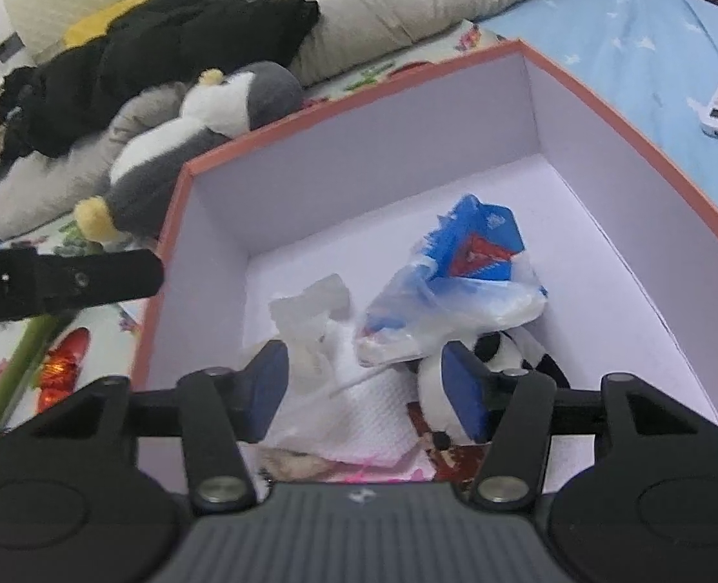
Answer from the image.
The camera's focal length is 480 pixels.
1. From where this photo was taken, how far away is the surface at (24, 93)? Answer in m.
0.666 meters
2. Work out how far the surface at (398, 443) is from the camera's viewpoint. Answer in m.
0.277 meters
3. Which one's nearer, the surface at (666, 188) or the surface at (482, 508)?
the surface at (482, 508)
